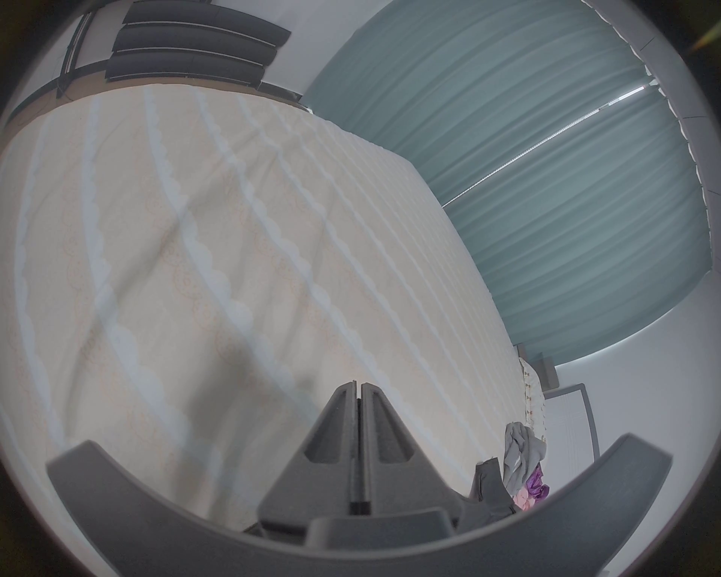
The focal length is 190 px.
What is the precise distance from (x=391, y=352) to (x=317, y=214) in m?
0.196

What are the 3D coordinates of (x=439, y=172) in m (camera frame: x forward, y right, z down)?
(1.160, 0.546, -0.793)

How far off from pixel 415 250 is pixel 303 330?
1.070 ft

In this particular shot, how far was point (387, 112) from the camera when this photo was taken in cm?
113.4

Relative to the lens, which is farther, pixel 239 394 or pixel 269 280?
pixel 269 280

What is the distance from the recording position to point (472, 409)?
32.9 centimetres

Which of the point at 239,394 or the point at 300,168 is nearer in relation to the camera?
the point at 239,394

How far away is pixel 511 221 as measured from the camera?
1.058m

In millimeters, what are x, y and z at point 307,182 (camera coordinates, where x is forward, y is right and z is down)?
(253, -74, -152)

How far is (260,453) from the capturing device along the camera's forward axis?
9.8cm

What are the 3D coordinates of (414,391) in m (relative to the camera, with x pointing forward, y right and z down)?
(0.231, 0.070, 0.133)

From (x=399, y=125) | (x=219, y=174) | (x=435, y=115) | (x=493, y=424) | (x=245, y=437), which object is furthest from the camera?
(x=399, y=125)

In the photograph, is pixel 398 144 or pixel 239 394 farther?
pixel 398 144

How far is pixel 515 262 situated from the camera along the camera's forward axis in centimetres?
114.8

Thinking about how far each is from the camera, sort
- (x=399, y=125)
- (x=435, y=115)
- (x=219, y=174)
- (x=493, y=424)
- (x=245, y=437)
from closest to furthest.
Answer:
(x=245, y=437) < (x=219, y=174) < (x=493, y=424) < (x=435, y=115) < (x=399, y=125)

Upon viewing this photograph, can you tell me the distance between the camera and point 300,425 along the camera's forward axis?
12.7 centimetres

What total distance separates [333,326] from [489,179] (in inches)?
55.57

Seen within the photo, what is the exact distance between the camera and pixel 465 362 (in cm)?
38.3

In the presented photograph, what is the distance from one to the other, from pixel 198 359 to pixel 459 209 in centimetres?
146.6

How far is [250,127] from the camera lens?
0.214 meters

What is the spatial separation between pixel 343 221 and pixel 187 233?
19.7cm

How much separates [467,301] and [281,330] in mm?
575

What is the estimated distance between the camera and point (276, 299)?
15.8cm
